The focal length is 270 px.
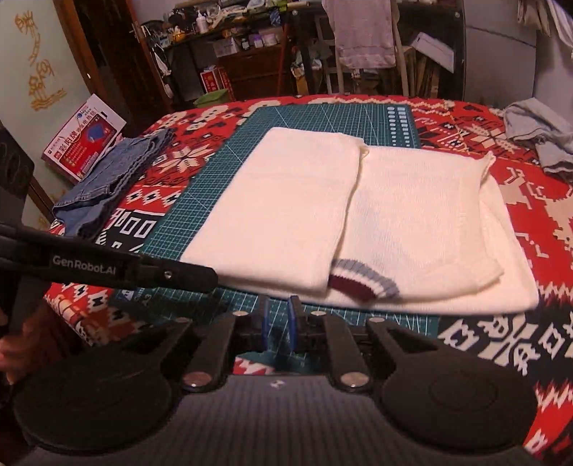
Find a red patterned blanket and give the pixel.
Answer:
(539,215)

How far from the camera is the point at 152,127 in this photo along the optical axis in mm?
610

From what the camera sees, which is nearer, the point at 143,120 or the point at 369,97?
the point at 369,97

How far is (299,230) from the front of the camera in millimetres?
220

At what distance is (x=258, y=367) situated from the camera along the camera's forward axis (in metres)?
0.171

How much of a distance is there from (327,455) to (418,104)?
1.750 ft

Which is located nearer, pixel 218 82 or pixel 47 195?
pixel 47 195

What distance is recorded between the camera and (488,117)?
1.162 ft

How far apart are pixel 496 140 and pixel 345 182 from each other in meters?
0.291

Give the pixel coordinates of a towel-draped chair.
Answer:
[363, 34]

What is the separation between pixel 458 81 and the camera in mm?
1147

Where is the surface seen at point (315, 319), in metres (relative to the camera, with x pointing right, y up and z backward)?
(0.011, -0.033, -0.098)

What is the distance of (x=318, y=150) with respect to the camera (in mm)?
287

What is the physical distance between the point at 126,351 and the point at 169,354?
0.013 metres

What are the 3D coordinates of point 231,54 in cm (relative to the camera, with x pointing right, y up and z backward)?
(-37.6, 126.6, -156.2)

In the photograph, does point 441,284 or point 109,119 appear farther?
point 109,119

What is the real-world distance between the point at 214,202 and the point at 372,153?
19.7 cm

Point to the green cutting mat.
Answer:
(229, 168)

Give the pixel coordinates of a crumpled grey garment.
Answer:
(539,139)

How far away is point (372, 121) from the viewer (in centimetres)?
38.6

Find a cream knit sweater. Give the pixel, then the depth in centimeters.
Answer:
[323,215], 22.9 centimeters

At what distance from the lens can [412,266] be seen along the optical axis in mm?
181
